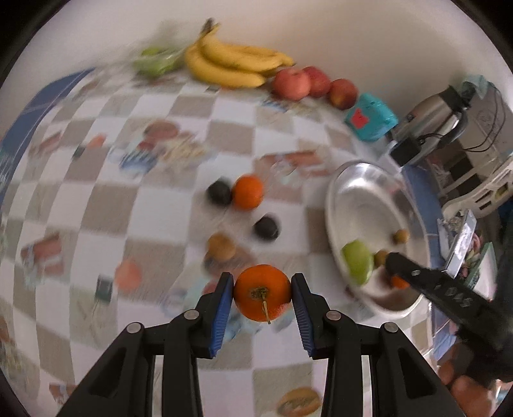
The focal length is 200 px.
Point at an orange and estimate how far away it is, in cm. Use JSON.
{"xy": [262, 288], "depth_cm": 10.3}
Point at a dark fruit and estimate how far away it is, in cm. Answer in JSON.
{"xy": [266, 227], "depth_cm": 19.4}
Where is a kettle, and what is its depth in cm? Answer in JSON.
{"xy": [417, 132], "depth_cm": 34.3}
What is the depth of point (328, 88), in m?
0.34
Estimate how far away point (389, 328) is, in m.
0.06
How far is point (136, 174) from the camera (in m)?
0.19
